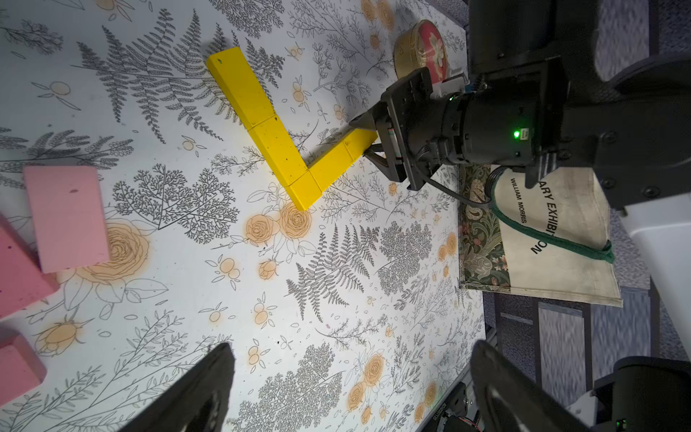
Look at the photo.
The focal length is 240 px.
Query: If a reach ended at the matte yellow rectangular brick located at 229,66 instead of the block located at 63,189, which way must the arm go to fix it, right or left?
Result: Left
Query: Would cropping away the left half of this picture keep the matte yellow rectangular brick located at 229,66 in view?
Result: No
